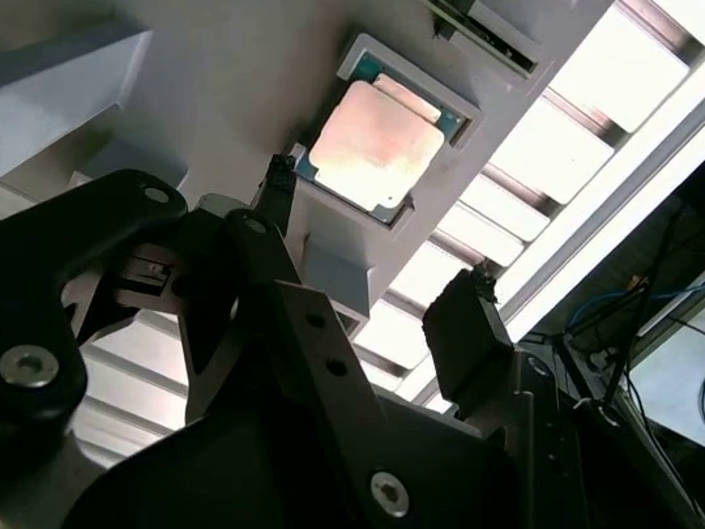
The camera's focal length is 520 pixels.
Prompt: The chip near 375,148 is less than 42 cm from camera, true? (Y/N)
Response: Y.

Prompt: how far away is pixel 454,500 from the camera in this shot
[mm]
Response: Approx. 74 mm.

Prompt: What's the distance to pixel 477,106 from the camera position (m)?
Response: Approx. 0.211 m.

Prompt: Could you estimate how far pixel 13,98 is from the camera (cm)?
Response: Approx. 12.1 cm.

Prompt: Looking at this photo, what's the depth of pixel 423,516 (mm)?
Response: Approx. 63 mm.

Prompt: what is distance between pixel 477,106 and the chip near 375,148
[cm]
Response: Approx. 4.5 cm.

